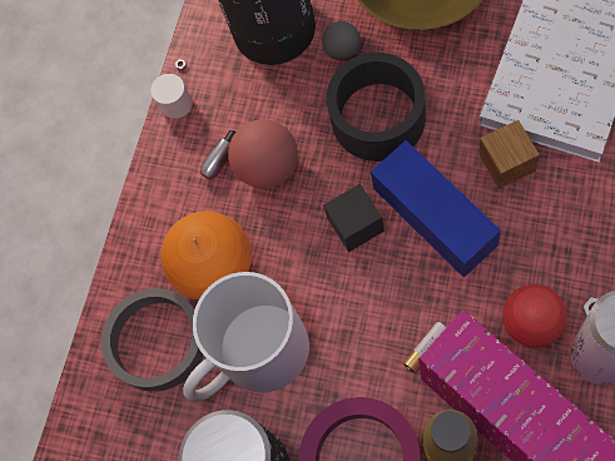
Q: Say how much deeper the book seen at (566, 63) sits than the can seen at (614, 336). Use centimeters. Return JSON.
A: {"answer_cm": 20.3}
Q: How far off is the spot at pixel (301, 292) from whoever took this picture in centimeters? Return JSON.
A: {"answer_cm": 93.5}
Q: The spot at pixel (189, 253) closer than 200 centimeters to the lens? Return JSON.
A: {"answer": true}
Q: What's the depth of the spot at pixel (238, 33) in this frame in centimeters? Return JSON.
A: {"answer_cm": 97.7}
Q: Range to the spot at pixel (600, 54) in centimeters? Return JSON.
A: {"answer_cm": 95.1}
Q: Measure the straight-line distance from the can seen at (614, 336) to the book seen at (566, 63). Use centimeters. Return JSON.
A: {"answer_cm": 32.1}
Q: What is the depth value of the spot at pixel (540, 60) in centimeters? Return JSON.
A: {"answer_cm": 95.8}
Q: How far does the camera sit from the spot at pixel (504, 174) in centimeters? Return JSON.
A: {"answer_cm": 91.1}
